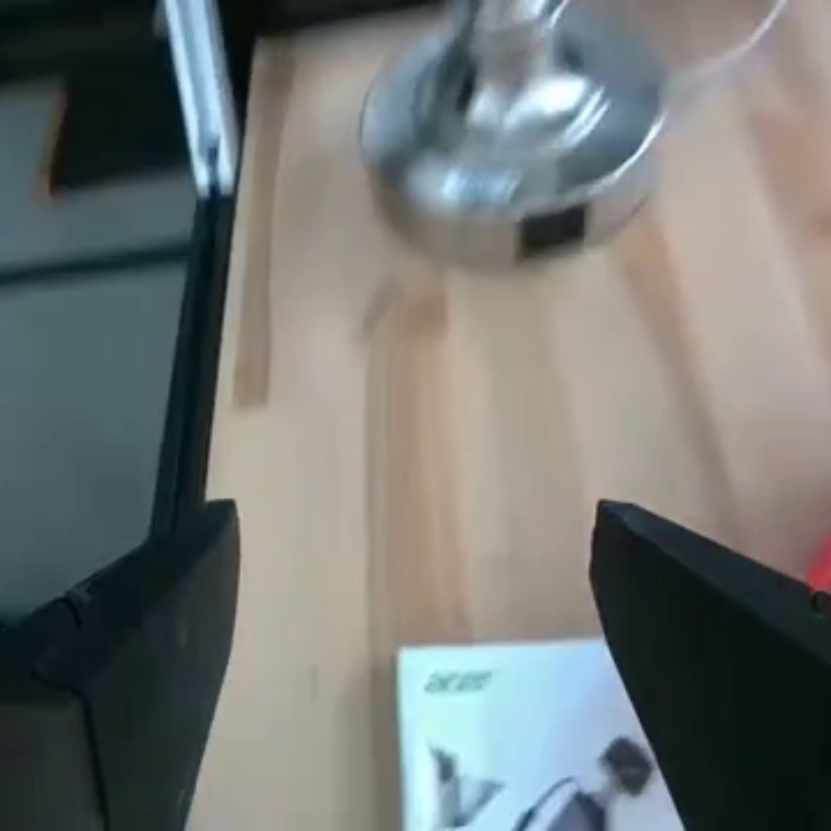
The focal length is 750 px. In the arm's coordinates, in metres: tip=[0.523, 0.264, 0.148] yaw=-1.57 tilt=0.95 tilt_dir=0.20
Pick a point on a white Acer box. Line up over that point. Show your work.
White Acer box: pixel (529, 760)
Where the gripper would land: (514, 713)
Gap right in the picture ~ 0.003 m
Gap up in the picture ~ -0.013 m
Picture right, in the arm's axes = (cos(yaw), sin(yaw)) = (cos(-1.57), sin(-1.57)) = (0.001, -1.000)
Picture up, in the arm's axes = (-sin(yaw), cos(yaw)) = (1.000, 0.001)
Move = gap right * picture right + gap up * picture up = 0.003 * (0.001, -1.000) + (-0.013) * (1.000, 0.001) = (-0.013, -0.003) m
Goal = tip + move = (0.523, 0.264) + (-0.013, -0.003) = (0.510, 0.261) m
Length of the move = sqrt((-0.013)**2 + (-0.003)**2) = 0.013 m
Lined up before moving (within 0.02 m)? 0.013 < 0.02, so yes
